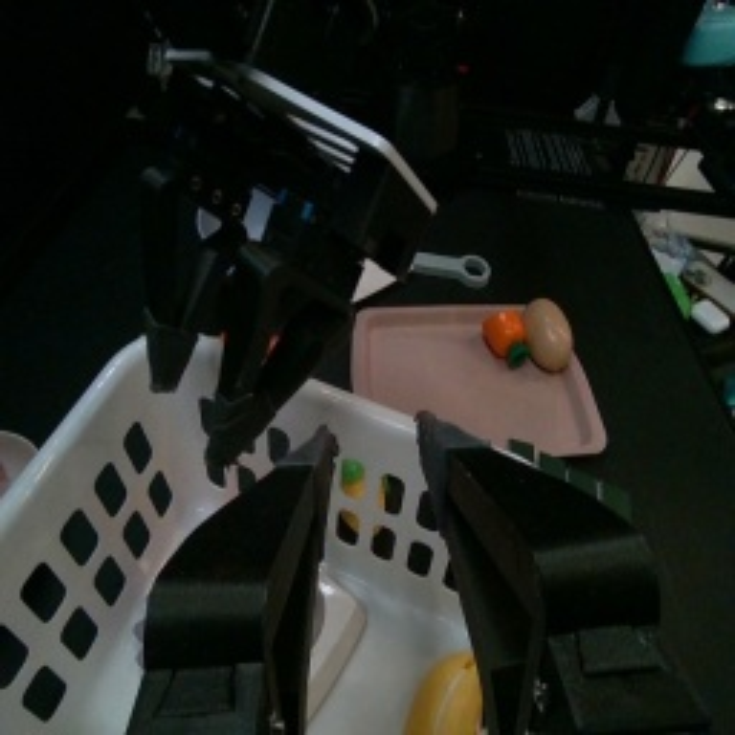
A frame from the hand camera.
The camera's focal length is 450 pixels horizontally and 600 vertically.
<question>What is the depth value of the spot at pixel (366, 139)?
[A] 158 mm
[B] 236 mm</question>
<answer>A</answer>
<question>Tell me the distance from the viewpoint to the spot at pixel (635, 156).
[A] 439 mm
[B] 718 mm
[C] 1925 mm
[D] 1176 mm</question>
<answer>B</answer>
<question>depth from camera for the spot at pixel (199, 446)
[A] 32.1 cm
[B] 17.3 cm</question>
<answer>A</answer>
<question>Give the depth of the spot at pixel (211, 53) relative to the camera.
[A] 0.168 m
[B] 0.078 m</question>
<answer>A</answer>
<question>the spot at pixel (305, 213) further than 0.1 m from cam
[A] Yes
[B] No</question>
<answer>A</answer>
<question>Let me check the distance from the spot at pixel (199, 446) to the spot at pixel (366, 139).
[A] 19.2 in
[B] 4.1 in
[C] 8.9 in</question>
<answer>C</answer>
